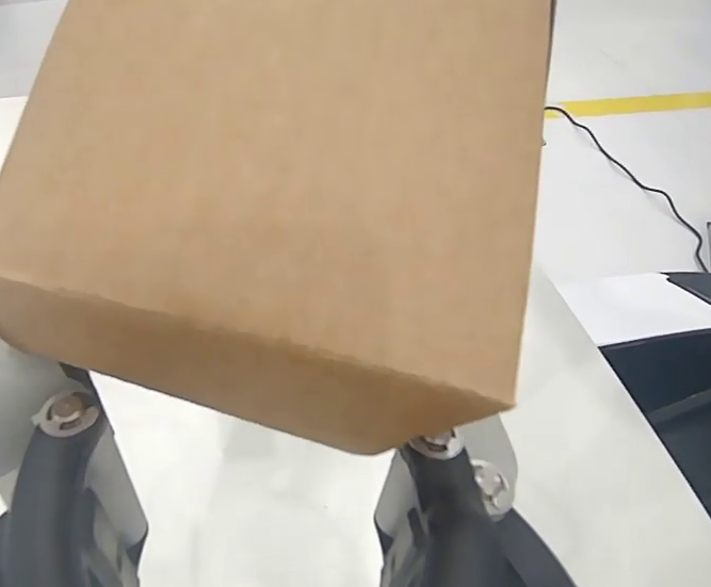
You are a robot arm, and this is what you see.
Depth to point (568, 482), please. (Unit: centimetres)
Around 34.6 centimetres.
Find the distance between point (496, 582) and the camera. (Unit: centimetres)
It's 7.5 centimetres away.
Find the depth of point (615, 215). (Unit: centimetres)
Point (615, 215) sits about 158.8 centimetres away.
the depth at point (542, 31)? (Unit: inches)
Estimated at 3.4 inches.
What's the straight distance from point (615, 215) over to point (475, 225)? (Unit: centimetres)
I get 168.7 centimetres.
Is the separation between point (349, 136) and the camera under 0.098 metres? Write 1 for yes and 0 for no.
1
